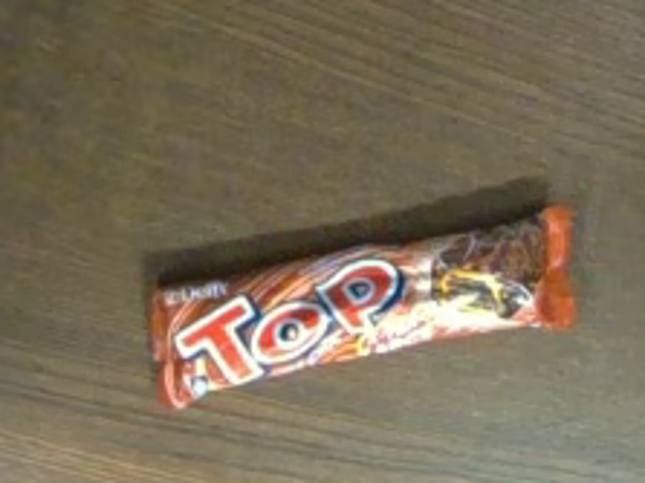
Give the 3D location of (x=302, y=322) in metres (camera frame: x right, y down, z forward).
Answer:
(-0.007, 0.032, 0.385)

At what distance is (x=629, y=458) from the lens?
412 millimetres

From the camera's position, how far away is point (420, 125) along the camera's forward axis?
399 mm

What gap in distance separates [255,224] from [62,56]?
4.08 inches

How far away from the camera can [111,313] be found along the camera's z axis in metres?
0.396

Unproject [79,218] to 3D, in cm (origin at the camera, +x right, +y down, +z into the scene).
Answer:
(-9.7, -1.0, 39.3)

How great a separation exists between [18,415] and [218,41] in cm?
17.2

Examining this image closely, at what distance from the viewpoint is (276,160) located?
0.396 m

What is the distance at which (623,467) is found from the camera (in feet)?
1.353

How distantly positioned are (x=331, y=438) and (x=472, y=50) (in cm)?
17.6

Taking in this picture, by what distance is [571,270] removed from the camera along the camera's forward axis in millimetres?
405

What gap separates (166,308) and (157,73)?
0.314ft

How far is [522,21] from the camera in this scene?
15.69 inches

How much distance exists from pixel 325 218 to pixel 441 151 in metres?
0.057

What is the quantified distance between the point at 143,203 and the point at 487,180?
14.5cm

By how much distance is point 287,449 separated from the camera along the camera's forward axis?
1.324 feet

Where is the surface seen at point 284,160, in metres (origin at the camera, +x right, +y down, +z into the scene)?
(-0.015, -0.034, 0.396)

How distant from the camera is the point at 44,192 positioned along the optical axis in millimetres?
392
